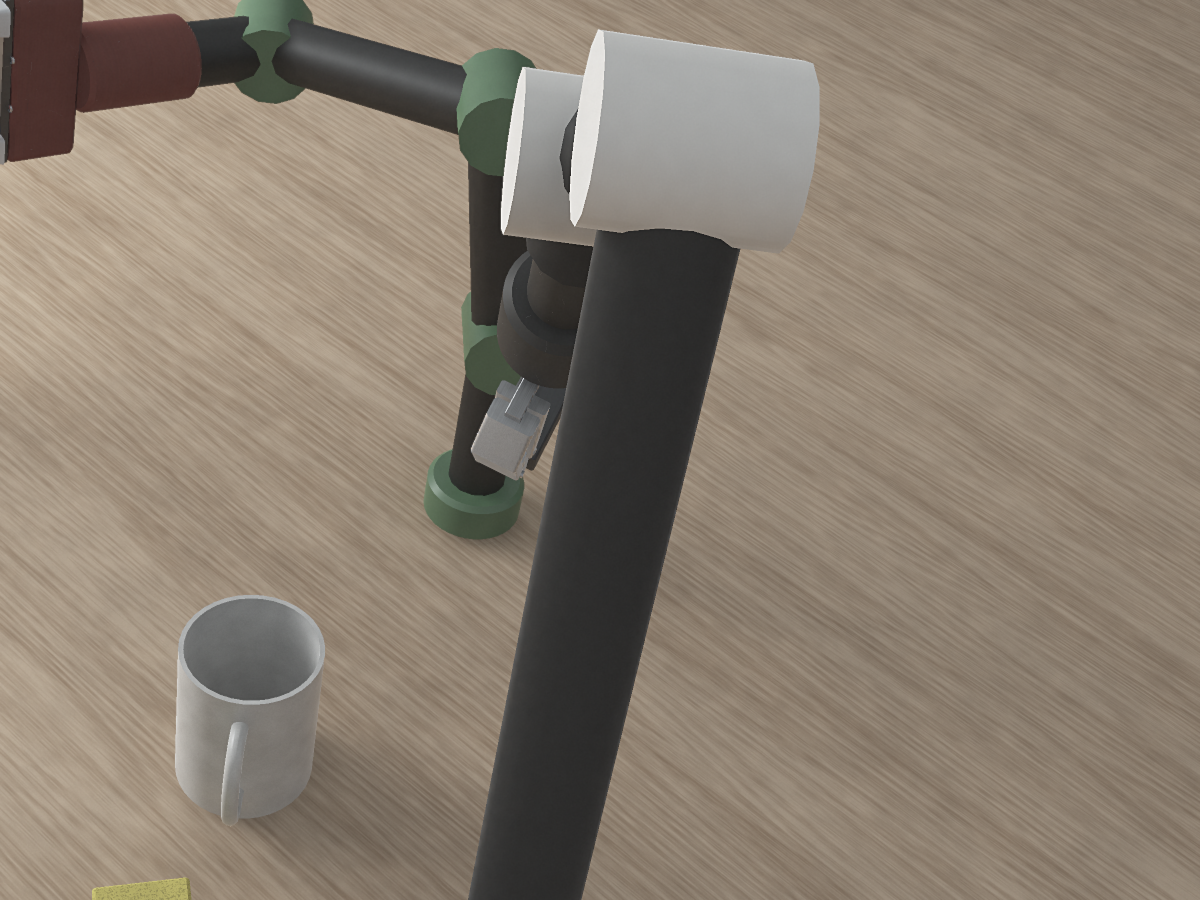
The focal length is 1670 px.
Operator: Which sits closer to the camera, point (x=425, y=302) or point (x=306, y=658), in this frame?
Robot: point (x=306, y=658)
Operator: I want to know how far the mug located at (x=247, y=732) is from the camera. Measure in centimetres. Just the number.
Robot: 98
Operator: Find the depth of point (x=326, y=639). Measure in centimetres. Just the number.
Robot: 117
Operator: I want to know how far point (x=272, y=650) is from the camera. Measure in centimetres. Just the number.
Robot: 107
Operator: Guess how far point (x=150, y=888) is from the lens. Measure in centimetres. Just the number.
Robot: 97
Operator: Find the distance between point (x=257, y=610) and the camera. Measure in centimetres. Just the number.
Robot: 104
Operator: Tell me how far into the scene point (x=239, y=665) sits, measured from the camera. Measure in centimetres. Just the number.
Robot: 108
